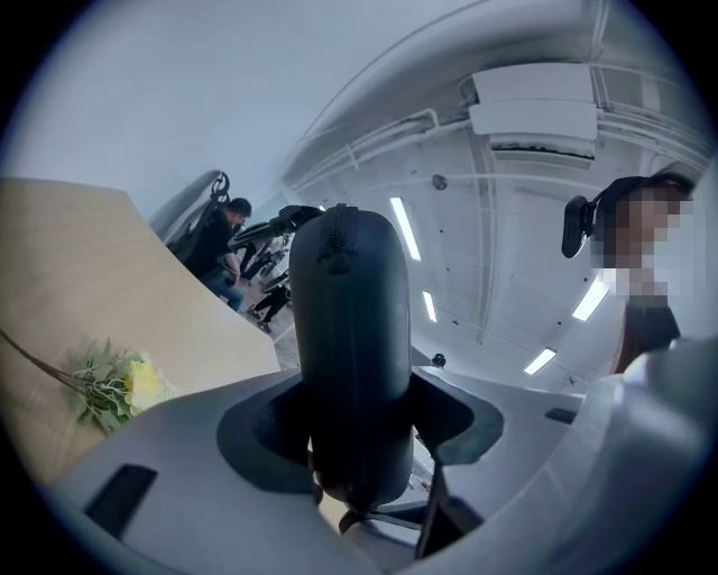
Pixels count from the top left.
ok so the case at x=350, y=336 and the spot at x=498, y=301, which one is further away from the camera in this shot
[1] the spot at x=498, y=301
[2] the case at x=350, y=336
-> 1
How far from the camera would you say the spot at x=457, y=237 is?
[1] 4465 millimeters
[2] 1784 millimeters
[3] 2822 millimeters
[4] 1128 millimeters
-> 3
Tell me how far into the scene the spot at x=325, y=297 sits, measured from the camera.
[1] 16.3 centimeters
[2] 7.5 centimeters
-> 2
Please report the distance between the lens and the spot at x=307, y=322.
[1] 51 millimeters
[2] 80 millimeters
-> 2
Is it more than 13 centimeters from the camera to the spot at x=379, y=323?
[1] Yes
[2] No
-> 2
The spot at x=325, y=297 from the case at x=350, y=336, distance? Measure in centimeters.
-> 2.1 centimeters.
